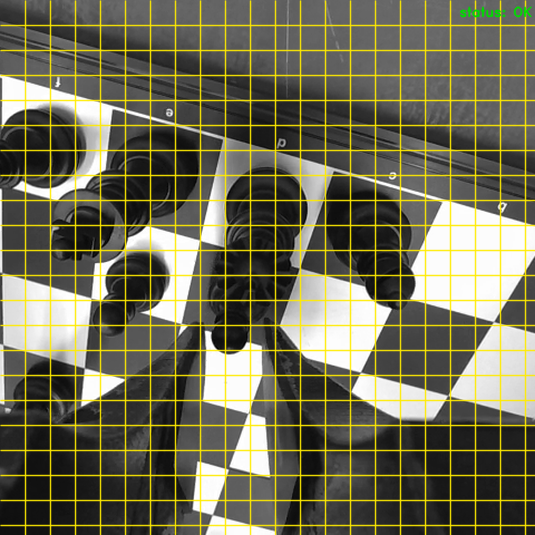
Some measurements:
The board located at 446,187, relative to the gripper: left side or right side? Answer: right
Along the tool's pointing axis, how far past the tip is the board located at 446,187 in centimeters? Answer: 2.5 centimetres
